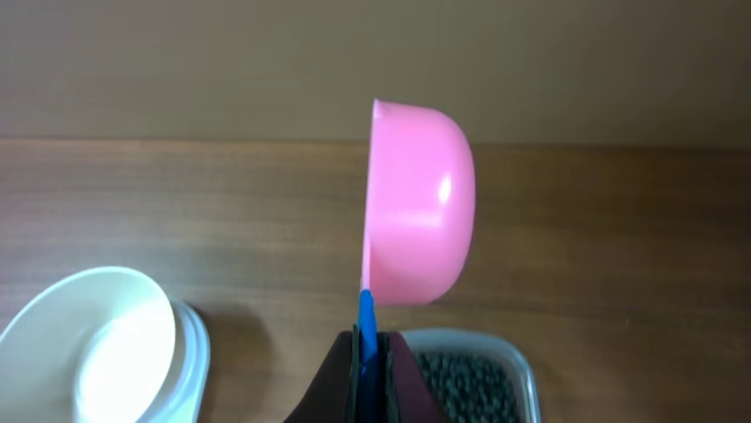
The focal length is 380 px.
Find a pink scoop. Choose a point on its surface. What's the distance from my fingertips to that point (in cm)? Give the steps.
Where the fingertips would meet: pixel (370, 350), depth ≈ 9.5 cm
Pink scoop: pixel (420, 172), depth ≈ 11.0 cm
Ahead = object depth - fingertip depth = 11.0 - 9.5 = 1.5 cm
Right of the fingertips ≈ 1.4 cm
Down from the fingertips ≈ -4.6 cm
Distance = √(ahead² + right² + down²) = √(1.5² + 1.4² + (-4.6)²) = 5.0 cm
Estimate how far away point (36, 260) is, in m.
0.499
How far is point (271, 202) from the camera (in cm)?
53.2
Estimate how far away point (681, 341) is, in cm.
42.8
